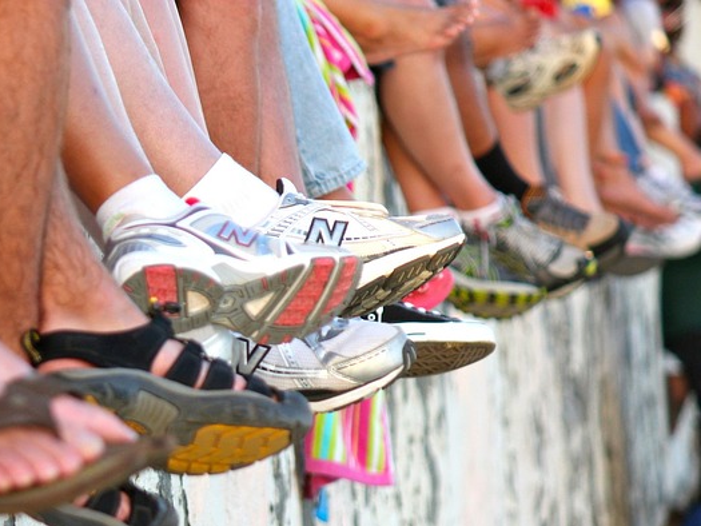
[request] How wide must the gripper open to fit around the athletic shoe at pixel 227,274?
Options: 0.2ft | 0.3ft
[reply] 0.3ft
[request] From this photo, how wide is the strappy sandal at pixel 175,398?
Options: 0.3ft | 0.2ft
[reply] 0.3ft
